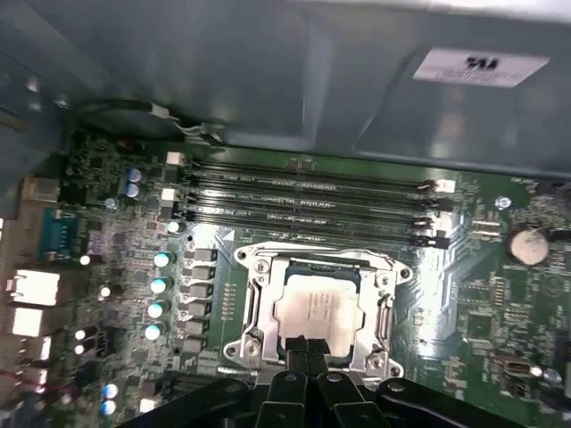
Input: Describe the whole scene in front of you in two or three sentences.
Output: My wrist camera looks down at a green computer motherboard inside a grey metal case. A silver processor in a metal socket frame sits near the middle, with a row of long, dark memory slots above it and various capacitors and connectors around it. A black gripper reaches in from the bottom edge, in front of the processor.
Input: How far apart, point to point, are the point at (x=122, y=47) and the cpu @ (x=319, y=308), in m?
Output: ~0.154 m
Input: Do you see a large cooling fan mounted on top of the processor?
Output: No, the processor has no fan on top of it.
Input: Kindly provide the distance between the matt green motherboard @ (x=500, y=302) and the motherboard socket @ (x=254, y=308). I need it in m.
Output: It comes to 0.142 m.
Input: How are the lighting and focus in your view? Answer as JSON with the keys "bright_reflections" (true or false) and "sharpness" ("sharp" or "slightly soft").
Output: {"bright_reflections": true, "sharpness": "slightly soft"}
